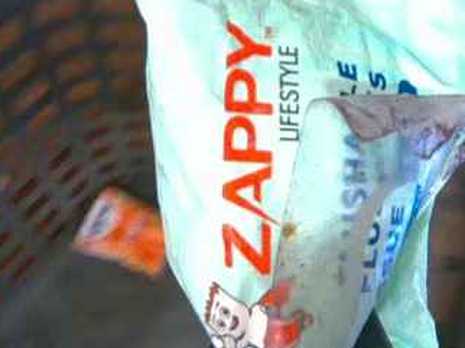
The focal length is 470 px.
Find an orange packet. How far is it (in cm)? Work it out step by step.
Position in the image: (119, 236)
Edges: (116, 260), (137, 201)
Apparent size = sqrt((137 - 116)^2 + (260 - 201)^2) = 63 px
Real size: about 5.2 cm
Distance from the camera = focal length * real size / apparent size = 470 * 5.2 / 63 = 38.8 cm
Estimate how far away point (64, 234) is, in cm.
39.3
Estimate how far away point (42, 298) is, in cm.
36.8
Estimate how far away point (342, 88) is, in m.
0.09
